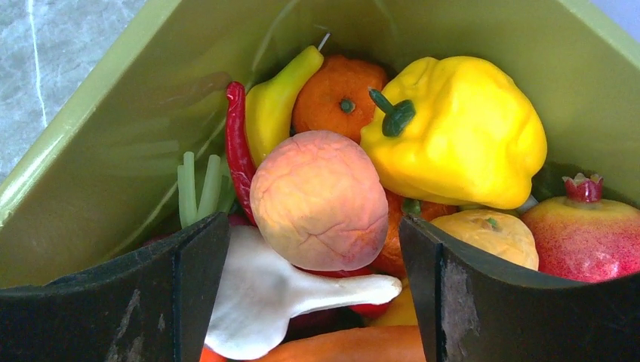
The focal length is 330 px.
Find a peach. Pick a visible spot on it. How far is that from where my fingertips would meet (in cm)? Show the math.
Where the fingertips would meet: pixel (313, 220), depth ≈ 14.9 cm
Peach: pixel (318, 200), depth ≈ 13.3 cm
Forward = object depth − fingertip depth = 13.3 − 14.9 = -1.6 cm
Right of the fingertips ≈ 0.3 cm
Down from the fingertips ≈ -1.0 cm
Total distance = √(forward² + right² + down²) = √((-1.6)² + 0.3² + (-1.0)²) = 1.9 cm
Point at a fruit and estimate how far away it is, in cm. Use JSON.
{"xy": [583, 225], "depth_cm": 15.8}
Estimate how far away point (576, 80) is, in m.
0.132
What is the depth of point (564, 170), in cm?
18.3
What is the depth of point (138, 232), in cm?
19.5
